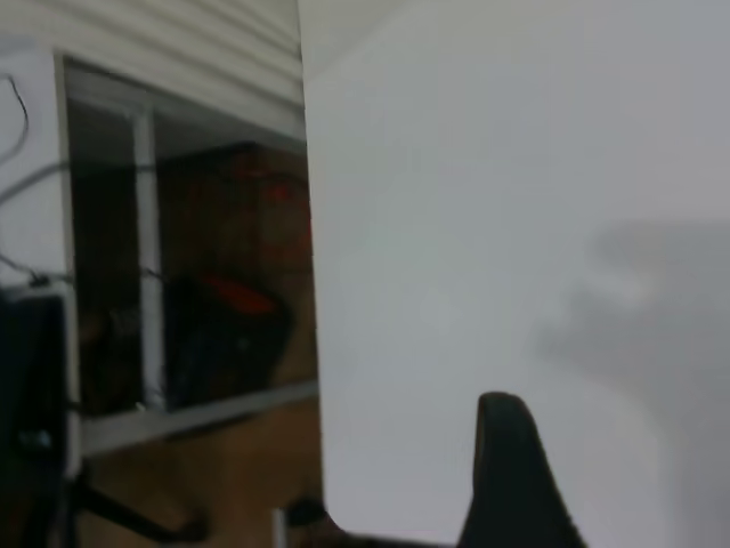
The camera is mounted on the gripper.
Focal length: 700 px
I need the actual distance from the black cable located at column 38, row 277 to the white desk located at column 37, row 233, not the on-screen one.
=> 2.1 inches
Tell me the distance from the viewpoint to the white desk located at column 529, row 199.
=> 21.8 inches
